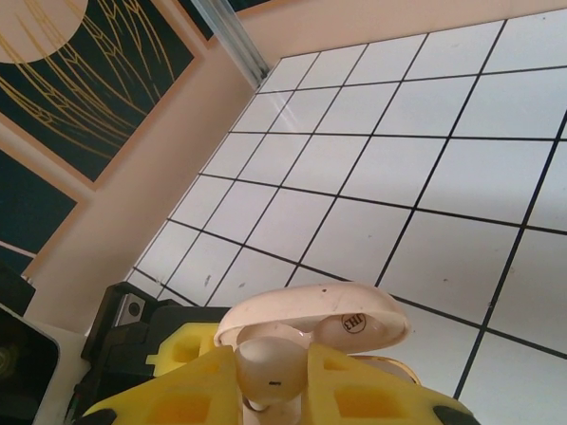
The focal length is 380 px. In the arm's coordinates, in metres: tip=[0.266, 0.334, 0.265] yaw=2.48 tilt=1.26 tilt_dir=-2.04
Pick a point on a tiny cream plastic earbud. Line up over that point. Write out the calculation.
Tiny cream plastic earbud: at (273, 362)
Going straight down, the gripper lands at: (271, 369)
Error right in the image ≈ 0.005 m
Error up in the image ≈ -0.002 m
Image right, in the arm's axes = (cos(yaw), sin(yaw)) = (cos(2.48), sin(2.48)) = (-0.789, 0.614)
Image up, in the arm's axes = (-sin(yaw), cos(yaw)) = (-0.614, -0.789)
Move = error right × image right + error up × image up = 0.005 × (-0.789, 0.614) + (-0.002) × (-0.614, -0.789) = (-0.003, 0.005) m
New position = tip + move = (0.266, 0.334) + (-0.003, 0.005) = (0.263, 0.339) m
Length of the move = √((-0.003)² + 0.005²) = 0.006 m
Lined up already (within 0.02 m)? 0.006 < 0.02, so yes
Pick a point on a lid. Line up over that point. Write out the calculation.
Lid: at (350, 318)
Going straight down, the gripper lands at: (271, 369)
Error right in the image ≈ 0.019 m
Error up in the image ≈ 0.013 m
Image right, in the arm's axes = (cos(yaw), sin(yaw)) = (cos(2.48), sin(2.48)) = (-0.789, 0.614)
Image up, in the arm's axes = (-sin(yaw), cos(yaw)) = (-0.614, -0.789)
Move = error right × image right + error up × image up = 0.019 × (-0.789, 0.614) + 0.013 × (-0.614, -0.789) = (-0.023, 0.001) m
New position = tip + move = (0.266, 0.334) + (-0.023, 0.001) = (0.243, 0.335) m
Length of the move = √((-0.023)² + 0.001²) = 0.023 m
Lined up already (within 0.02 m)? 0.023 ≥ 0.02, so no
